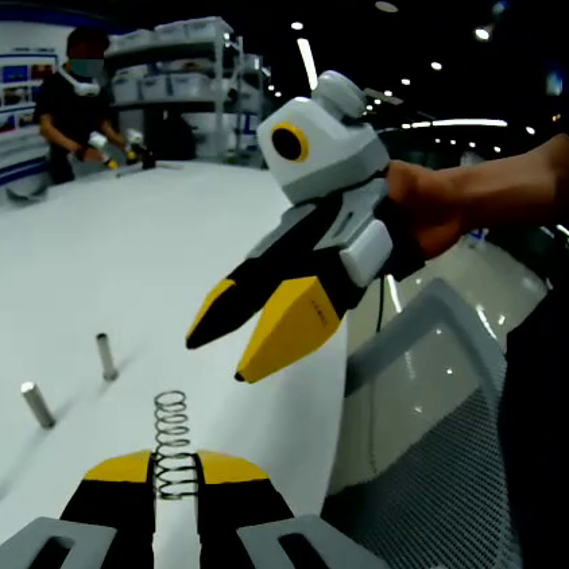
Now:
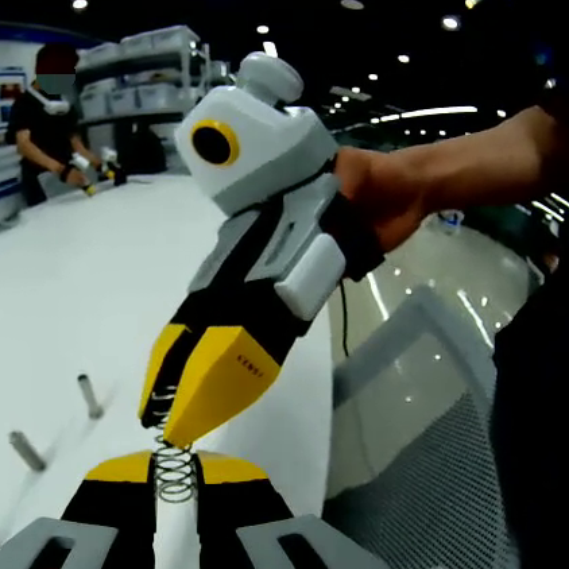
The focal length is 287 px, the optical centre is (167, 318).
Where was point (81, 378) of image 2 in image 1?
[100, 336]
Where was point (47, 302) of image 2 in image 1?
[71, 271]
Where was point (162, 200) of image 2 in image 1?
[190, 185]
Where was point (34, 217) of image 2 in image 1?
[62, 194]
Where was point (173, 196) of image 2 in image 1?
[201, 182]
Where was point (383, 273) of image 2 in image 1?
[405, 281]
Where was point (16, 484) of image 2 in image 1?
[24, 438]
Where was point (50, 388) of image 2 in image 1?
[67, 350]
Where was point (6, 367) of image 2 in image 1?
[25, 328]
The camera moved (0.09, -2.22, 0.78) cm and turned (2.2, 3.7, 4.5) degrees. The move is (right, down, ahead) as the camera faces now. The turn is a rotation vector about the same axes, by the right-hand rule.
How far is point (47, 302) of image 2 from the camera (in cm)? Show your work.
Same point in image 1: (71, 271)
Lens distortion: too large to triangulate
Estimated depth ≈ 47.0 cm
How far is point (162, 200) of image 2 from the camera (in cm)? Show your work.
Same point in image 1: (190, 185)
Lens distortion: too large to triangulate
Estimated depth ≈ 102.8 cm
